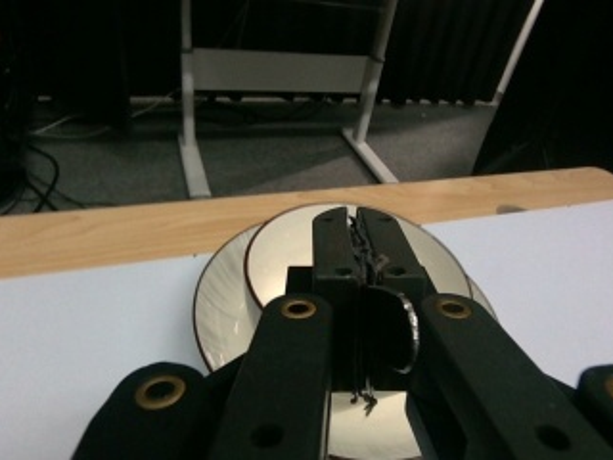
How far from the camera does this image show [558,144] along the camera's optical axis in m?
1.282

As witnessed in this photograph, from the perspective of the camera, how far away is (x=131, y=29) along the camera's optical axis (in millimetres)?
1608

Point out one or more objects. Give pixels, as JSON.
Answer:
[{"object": "cup", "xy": [290, 259]}]

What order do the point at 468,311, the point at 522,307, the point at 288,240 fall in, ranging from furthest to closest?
the point at 522,307, the point at 288,240, the point at 468,311

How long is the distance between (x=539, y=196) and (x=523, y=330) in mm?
269

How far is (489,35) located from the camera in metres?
2.261

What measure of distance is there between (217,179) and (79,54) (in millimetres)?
651

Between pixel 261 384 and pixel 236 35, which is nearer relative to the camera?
pixel 261 384

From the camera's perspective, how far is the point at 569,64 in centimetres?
121.0

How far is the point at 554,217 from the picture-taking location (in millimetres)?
419

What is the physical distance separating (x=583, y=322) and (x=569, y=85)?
1.193 metres

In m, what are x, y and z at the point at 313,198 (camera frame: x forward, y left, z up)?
(0.415, -0.007, 0.031)

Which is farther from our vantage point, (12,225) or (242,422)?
(12,225)

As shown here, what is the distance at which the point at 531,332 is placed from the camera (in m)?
0.286

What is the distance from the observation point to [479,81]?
2.439 meters

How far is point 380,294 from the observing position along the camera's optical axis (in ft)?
0.264

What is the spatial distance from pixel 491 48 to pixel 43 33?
7.189 feet

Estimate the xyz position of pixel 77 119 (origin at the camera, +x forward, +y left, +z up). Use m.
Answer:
(1.673, 0.925, 0.445)
